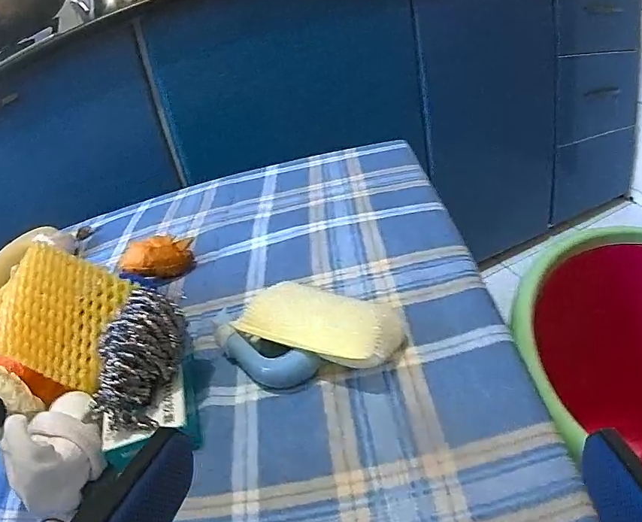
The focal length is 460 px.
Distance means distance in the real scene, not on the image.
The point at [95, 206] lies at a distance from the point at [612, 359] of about 751 millimeters.
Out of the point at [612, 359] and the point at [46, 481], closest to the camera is the point at [46, 481].
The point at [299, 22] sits 689 millimeters from the camera.
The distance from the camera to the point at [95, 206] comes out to 701 millimeters.
